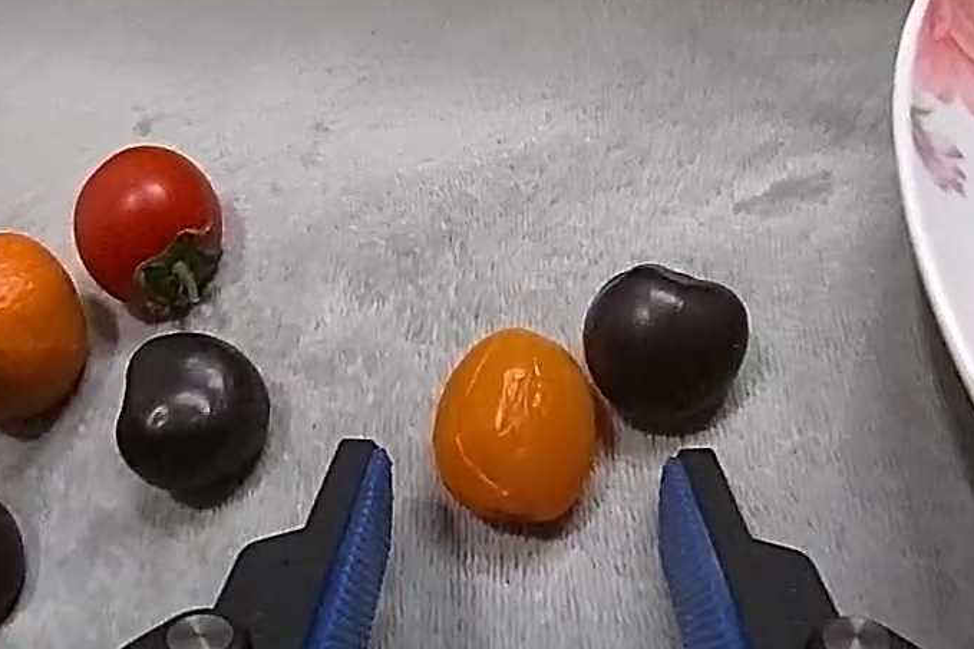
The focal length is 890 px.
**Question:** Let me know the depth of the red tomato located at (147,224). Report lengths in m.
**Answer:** 0.158 metres or so.

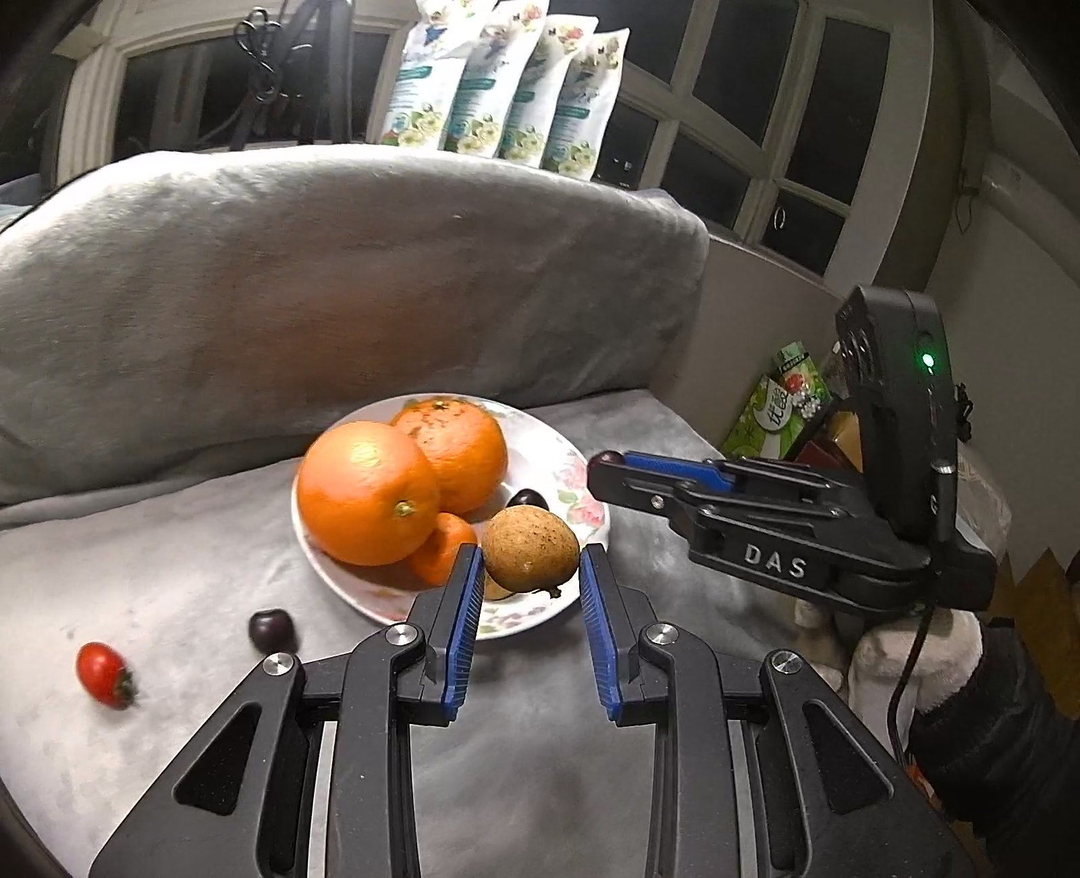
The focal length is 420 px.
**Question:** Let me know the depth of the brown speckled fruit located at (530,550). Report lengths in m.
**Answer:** 0.111 metres or so.

